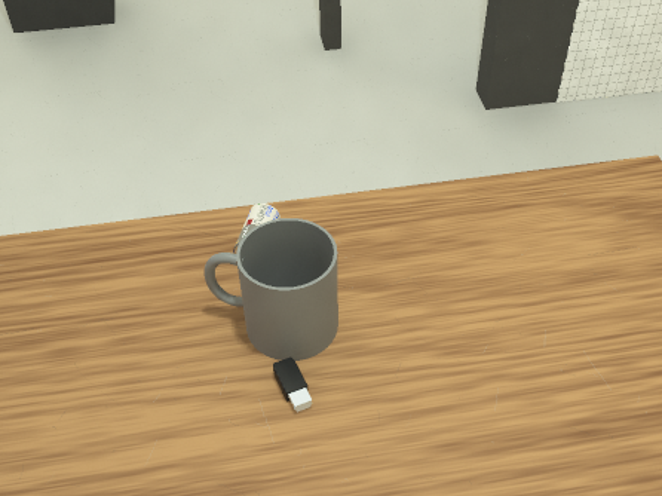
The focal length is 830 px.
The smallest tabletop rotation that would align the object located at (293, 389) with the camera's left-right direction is 66°.
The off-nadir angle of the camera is 45°.
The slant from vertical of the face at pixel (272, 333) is 0°.
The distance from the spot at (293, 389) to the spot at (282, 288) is 9 cm.
